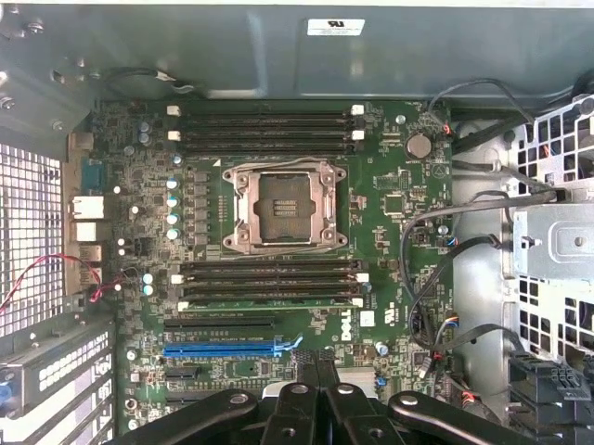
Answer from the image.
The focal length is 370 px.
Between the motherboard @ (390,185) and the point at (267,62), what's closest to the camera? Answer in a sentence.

The closer one is the point at (267,62).

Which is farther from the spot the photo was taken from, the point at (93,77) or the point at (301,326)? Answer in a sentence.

The point at (301,326) lies farther out.

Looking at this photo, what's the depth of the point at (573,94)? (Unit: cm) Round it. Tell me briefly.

About 28 cm.

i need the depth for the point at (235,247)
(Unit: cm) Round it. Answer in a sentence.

Its depth is about 31 cm.

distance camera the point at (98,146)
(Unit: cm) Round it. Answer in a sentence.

The depth is 30 cm.

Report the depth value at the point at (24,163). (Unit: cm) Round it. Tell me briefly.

Close to 23 cm.

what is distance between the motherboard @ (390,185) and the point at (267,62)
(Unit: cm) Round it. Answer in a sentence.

The distance is about 14 cm.

